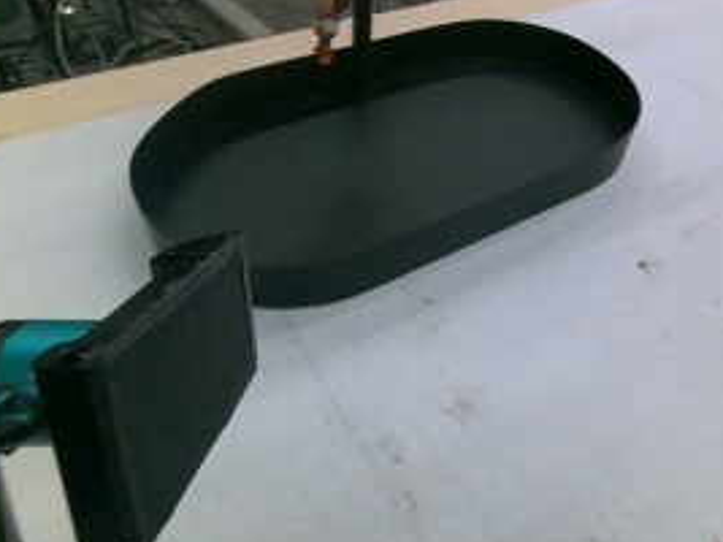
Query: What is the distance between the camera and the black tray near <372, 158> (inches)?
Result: I'd say 13.5 in.
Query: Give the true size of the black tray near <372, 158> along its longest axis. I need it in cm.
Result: That's around 28.8 cm.
